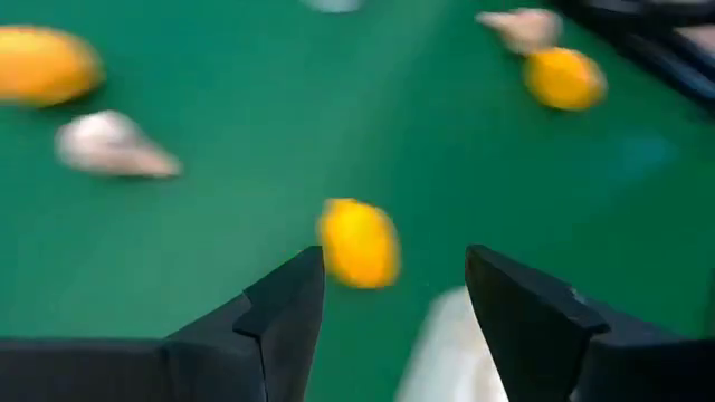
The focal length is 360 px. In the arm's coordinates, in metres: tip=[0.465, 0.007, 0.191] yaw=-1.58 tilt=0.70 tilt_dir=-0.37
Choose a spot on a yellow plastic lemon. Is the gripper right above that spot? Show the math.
Yellow plastic lemon: at (355, 229)
Where the gripper would land: (305, 298)
Error right in the picture ~ 0.027 m
Error up in the picture ~ 0.045 m
Picture right, in the arm's axes = (cos(yaw), sin(yaw)) = (cos(-1.58), sin(-1.58)) = (-0.009, -1.000)
Picture up, in the arm's axes = (-sin(yaw), cos(yaw)) = (1.000, -0.009)
Move = error right * picture right + error up * picture up = 0.027 * (-0.009, -1.000) + 0.045 * (1.000, -0.009) = (0.045, -0.027) m
New position = tip + move = (0.465, 0.007) + (0.045, -0.027) = (0.510, -0.020) m
Length of the move = sqrt(0.045**2 + (-0.027)**2) = 0.052 m
Lined up (within 0.02 m)? 0.052 >= 0.02, so no
